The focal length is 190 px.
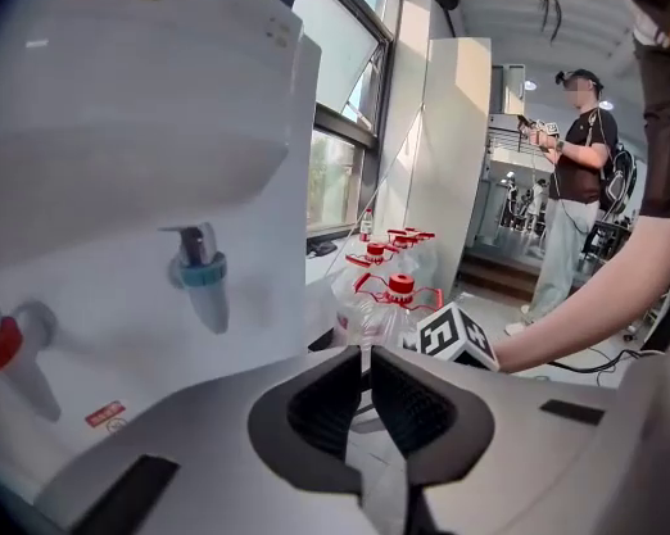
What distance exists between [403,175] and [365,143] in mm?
336

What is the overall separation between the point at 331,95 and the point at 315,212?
2.267 feet

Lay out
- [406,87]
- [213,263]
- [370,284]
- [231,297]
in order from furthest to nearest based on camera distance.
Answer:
[406,87]
[370,284]
[231,297]
[213,263]

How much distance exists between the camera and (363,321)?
48.0cm

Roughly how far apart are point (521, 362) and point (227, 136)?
1.194 feet

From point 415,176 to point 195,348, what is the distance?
1327mm

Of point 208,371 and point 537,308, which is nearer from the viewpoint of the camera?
point 208,371

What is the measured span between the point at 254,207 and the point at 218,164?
0.122 ft

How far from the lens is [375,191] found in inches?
50.20

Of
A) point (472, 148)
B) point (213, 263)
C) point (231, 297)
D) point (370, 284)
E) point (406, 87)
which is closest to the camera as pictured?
point (213, 263)

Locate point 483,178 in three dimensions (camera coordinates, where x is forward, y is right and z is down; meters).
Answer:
(1.035, 1.032, -0.620)

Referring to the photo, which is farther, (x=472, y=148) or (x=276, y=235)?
(x=472, y=148)

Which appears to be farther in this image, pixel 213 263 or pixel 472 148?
pixel 472 148

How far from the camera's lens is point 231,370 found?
0.542ft

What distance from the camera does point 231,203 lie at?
110 mm

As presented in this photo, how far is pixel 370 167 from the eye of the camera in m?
1.261

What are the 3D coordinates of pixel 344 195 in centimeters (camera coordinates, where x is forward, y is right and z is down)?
(133.8, 6.2, -51.9)

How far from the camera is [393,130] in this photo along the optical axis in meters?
1.091

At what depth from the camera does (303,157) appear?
0.137 metres

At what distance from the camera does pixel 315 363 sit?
0.289ft

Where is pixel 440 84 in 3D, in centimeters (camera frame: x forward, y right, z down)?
(78.9, 62.5, -115.5)

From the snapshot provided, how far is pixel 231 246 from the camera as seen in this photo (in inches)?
4.83

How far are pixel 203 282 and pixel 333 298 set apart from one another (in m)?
0.743
